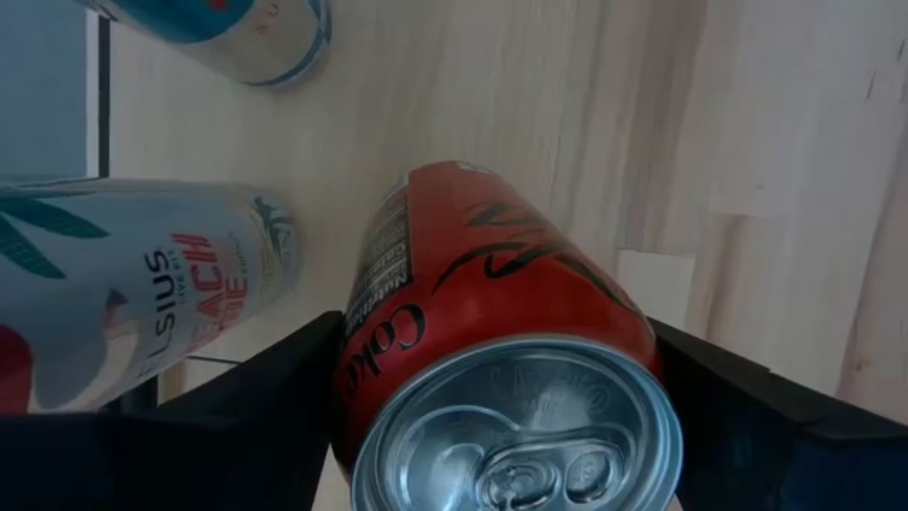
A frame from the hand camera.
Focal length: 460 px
Q1. Passing an item from the spot of the blue-topped can at [257, 40] to the spot of the red cola can at [505, 413], which image direction does it move: right or left?
A1. right

Q2. Measuring the blue-topped can at [257, 40]'s sideways offset from the gripper along the camera's left-to-right axis, is it positive or negative?
A2. negative

Q3. Suppose the picture is drawn on a screen starting at its top row. Which shows up first, the red cola can at [505, 413] or the blue-topped can at [257, 40]?
A3. the blue-topped can

Q4. With one ping from a sonar on the camera, would it pick up the echo off the blue-topped can at [257, 40] after the one off the red cola can at [505, 413]?
A4. yes

Q5. Suppose a leash fixed at the camera lets a toy go as far as the red cola can at [505, 413] at most. Could the toy get to the blue-topped can at [257, 40]?
A5. no

